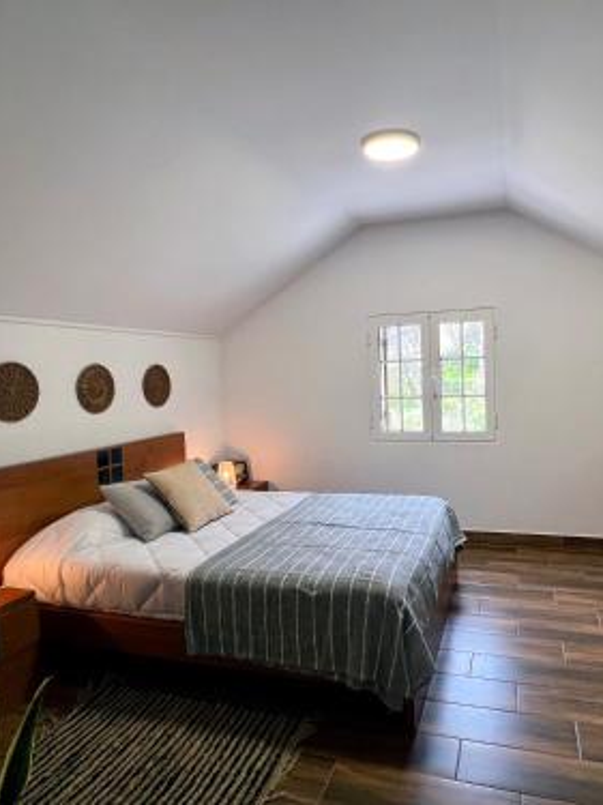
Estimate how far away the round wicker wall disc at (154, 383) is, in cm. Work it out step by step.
Endpoints: (156, 363), (156, 408)
Real span ≈ 33.1 cm
Span in pixels = 408 − 363 = 45 px
Focal length ≈ 540 px
Distance = focal length × real span ÷ span in pixels = 540 × 33.1 ÷ 45 = 397.2 cm
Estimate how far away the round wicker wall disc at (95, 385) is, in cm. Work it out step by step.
Endpoints: (95, 363), (95, 414)
Real span ≈ 33.0 cm
Span in pixels = 414 − 363 = 51 px
Distance = focal length × real span ÷ span in pixels = 540 × 33.0 ÷ 51 = 349.4 cm
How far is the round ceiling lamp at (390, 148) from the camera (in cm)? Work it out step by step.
Endpoints: (360, 146), (420, 146)
Real span ≈ 30.6 cm
Span in pixels = 420 − 360 = 60 px
Distance = focal length × real span ÷ span in pixels = 540 × 30.6 ÷ 60 = 275.4 cm
